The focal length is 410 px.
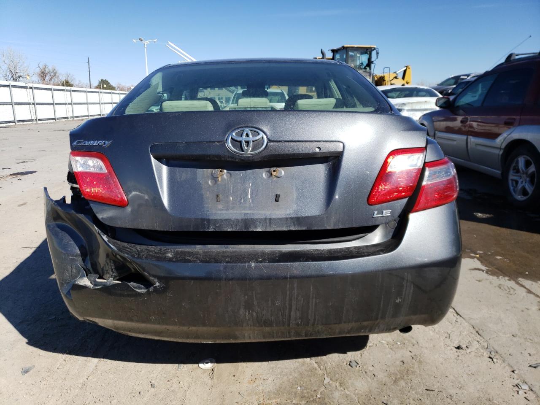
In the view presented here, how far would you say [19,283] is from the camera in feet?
10.1

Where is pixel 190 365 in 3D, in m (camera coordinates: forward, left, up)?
(2.19, 0.42, -0.86)

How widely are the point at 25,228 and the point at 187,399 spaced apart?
331 centimetres

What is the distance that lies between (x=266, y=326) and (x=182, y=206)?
609mm

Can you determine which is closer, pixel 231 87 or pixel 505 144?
pixel 231 87

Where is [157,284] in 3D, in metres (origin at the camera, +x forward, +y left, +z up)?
(1.66, 0.45, -0.33)

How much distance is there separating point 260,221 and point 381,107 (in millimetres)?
973

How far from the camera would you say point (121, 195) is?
68.8 inches

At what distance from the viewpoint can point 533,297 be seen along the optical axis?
286cm

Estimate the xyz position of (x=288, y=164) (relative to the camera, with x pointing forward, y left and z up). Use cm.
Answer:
(170, -8, 16)

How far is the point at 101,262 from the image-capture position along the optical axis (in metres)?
1.75

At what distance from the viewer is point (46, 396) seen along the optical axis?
1.96m

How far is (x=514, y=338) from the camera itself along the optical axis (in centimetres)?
236

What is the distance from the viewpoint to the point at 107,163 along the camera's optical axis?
1.77m

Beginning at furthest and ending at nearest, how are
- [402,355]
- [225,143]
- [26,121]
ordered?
1. [26,121]
2. [402,355]
3. [225,143]

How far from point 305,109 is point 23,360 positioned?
2.03m

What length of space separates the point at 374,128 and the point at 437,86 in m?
25.5

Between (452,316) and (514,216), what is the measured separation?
106 inches

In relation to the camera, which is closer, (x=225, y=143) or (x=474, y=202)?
(x=225, y=143)

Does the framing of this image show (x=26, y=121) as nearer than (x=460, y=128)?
No

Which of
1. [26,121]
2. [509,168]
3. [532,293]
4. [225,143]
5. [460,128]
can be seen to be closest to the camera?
[225,143]

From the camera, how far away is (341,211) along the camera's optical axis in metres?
1.69

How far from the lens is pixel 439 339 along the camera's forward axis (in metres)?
2.38
